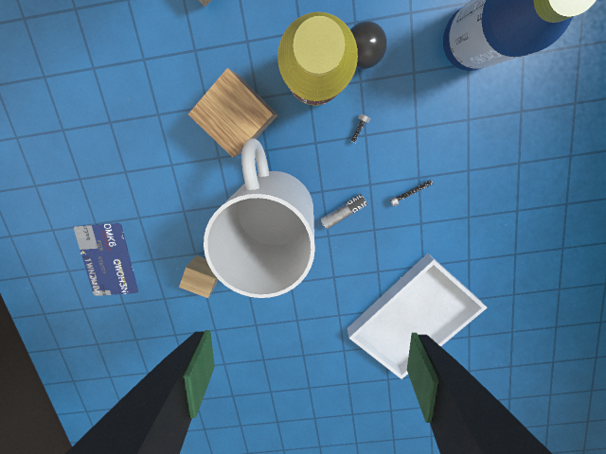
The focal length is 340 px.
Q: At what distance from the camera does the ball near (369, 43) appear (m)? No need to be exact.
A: 0.28 m
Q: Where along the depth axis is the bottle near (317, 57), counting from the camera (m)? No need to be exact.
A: 0.20 m
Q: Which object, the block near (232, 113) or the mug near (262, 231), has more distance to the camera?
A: the mug
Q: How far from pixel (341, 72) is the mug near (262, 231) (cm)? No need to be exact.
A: 19 cm
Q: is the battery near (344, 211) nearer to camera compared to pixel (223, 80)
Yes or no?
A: no
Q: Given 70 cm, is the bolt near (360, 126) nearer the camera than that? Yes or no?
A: yes
